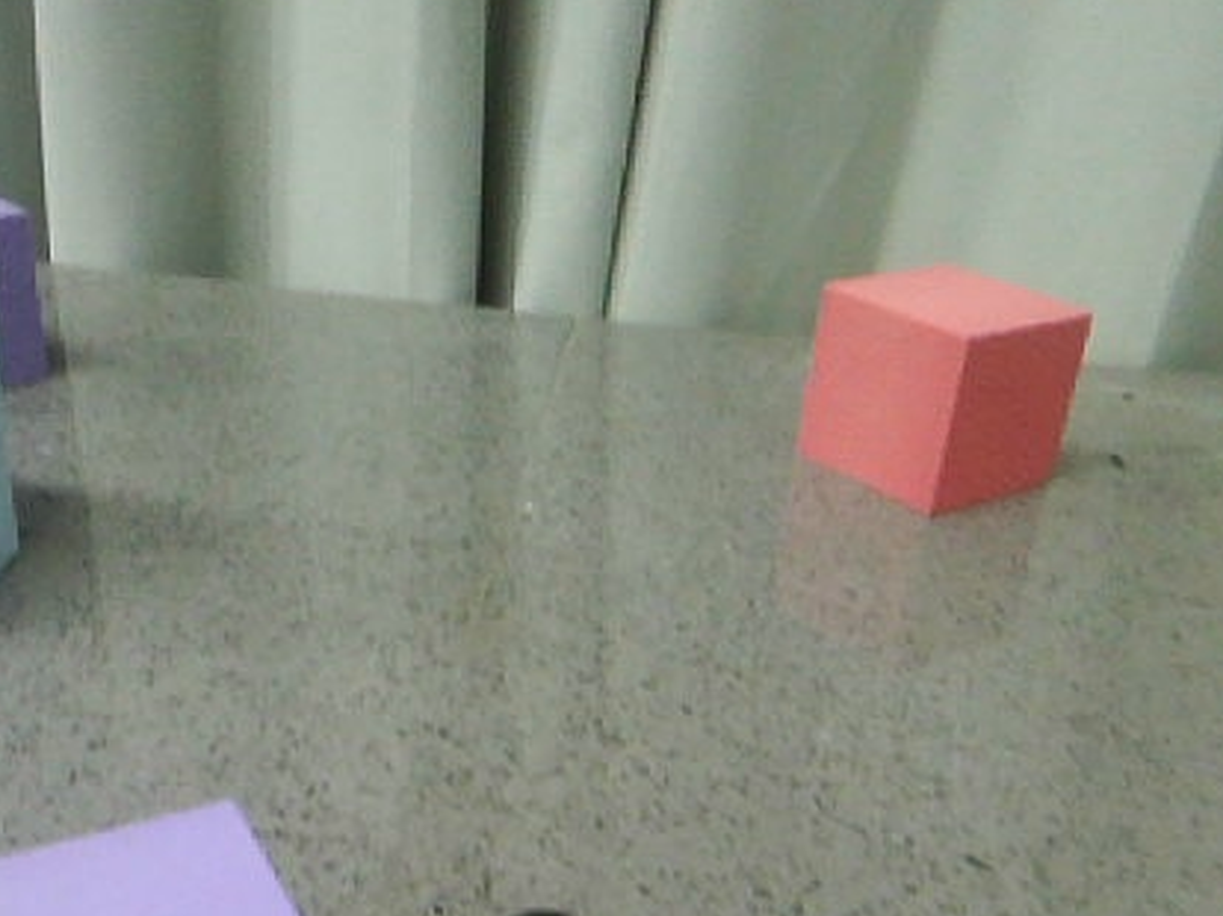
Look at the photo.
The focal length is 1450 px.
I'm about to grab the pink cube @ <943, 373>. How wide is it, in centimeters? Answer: 8.3 cm
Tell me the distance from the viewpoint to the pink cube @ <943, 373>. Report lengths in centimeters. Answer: 45.1 cm
